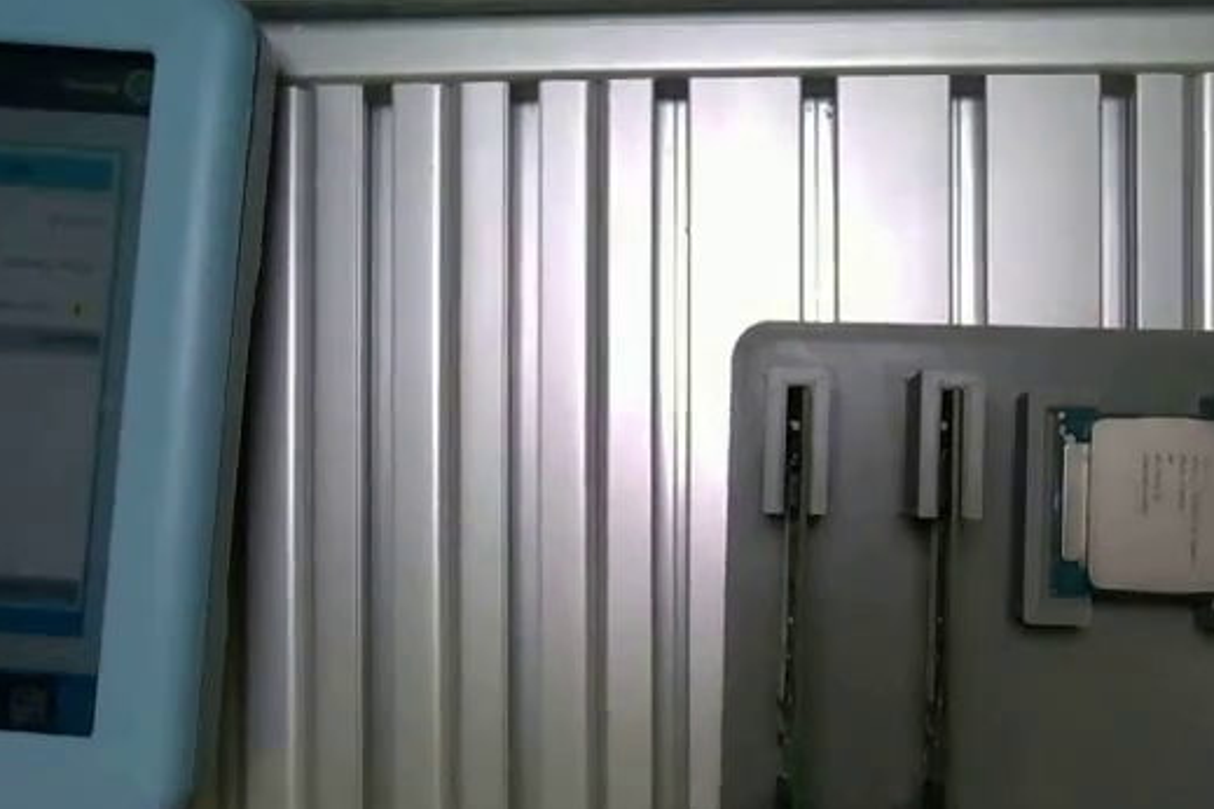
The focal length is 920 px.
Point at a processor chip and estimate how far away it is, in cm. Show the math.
Pixel: (1168, 503)
Edge pixels: (1166, 417), (1166, 592)
Span in pixels = 592 − 417 = 175 px
Real span ≈ 4.2 cm
Depth = focal length × real span / span in pixels = 920 × 4.2 / 175 = 22.1 cm
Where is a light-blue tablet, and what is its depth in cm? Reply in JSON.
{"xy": [127, 78], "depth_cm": 21.9}
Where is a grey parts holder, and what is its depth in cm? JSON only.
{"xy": [1142, 754], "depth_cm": 23.4}
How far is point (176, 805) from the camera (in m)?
0.214
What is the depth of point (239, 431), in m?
0.249
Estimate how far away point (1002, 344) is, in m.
0.236
